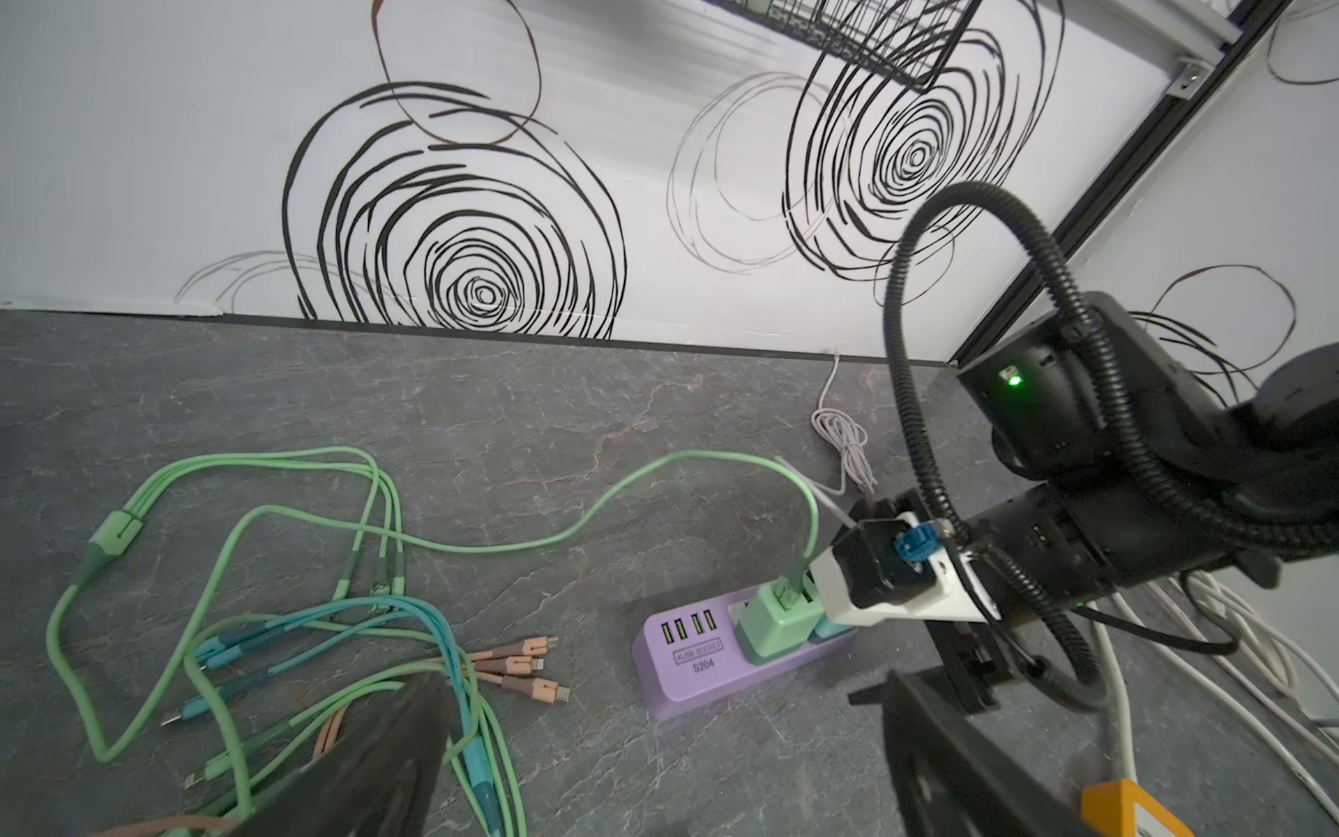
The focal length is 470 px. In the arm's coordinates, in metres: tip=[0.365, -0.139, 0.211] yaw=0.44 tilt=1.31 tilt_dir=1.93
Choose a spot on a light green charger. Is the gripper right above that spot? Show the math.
Light green charger: pixel (773, 615)
Where the gripper would land: below the image
Offset right in the image: about 0.106 m
Offset up in the image: about 0.094 m
Image right, in the arm's axes = (cos(yaw), sin(yaw)) = (cos(0.44), sin(0.44)) = (0.905, 0.426)
Image up, in the arm's axes = (-sin(yaw), cos(yaw)) = (-0.426, 0.905)
Move = offset right * image right + offset up * image up = 0.106 * (0.905, 0.426) + 0.094 * (-0.426, 0.905) = (0.056, 0.130) m
Goal = tip + move = (0.365, -0.139) + (0.056, 0.130) = (0.421, -0.009) m
Distance to move = sqrt(0.056^2 + 0.130^2) = 0.142 m
Lined up (within 0.02 m)? 0.142 >= 0.02, so no
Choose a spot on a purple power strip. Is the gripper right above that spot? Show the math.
Purple power strip: pixel (688, 666)
Where the gripper would land: below the image
Offset right in the image: about 0.071 m
Offset up in the image: about 0.082 m
Image right, in the arm's axes = (cos(yaw), sin(yaw)) = (cos(0.44), sin(0.44)) = (0.905, 0.426)
Image up, in the arm's axes = (-sin(yaw), cos(yaw)) = (-0.426, 0.905)
Move = offset right * image right + offset up * image up = 0.071 * (0.905, 0.426) + 0.082 * (-0.426, 0.905) = (0.029, 0.104) m
Goal = tip + move = (0.365, -0.139) + (0.029, 0.104) = (0.394, -0.035) m
Distance to move = sqrt(0.029^2 + 0.104^2) = 0.108 m
Lined up (within 0.02 m)? 0.108 >= 0.02, so no
